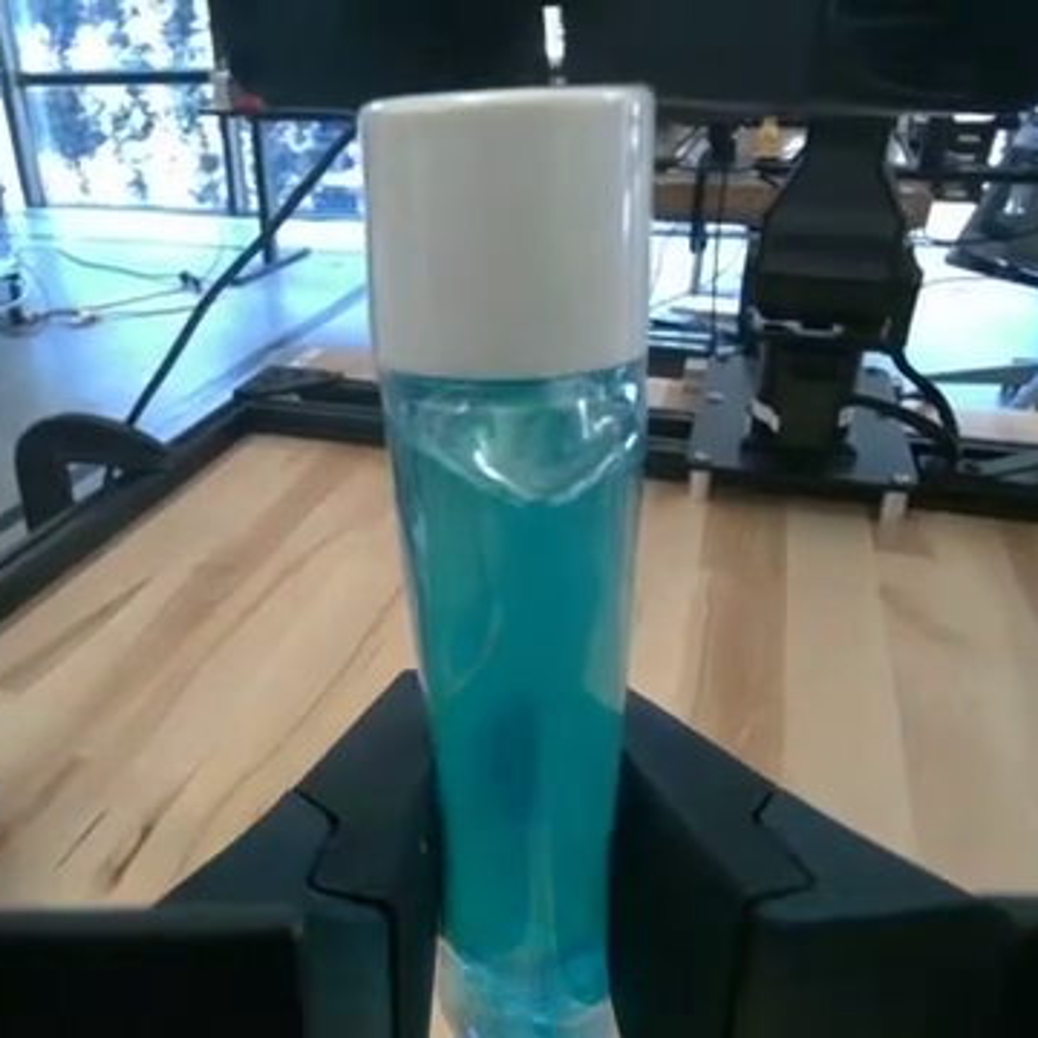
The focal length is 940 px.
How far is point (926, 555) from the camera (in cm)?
48.7
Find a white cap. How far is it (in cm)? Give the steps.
Position in the image: (511, 171)
Endpoints: (507, 90), (507, 376)
Span in the image = 376 − 90 = 286 px
Actual span ≈ 1.8 cm
Depth = focal length × actual span / span in the image = 940 × 1.8 / 286 = 5.9 cm
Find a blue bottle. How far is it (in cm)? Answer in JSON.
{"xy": [506, 246], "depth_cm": 6.1}
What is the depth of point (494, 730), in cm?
7.5
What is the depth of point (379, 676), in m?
0.407
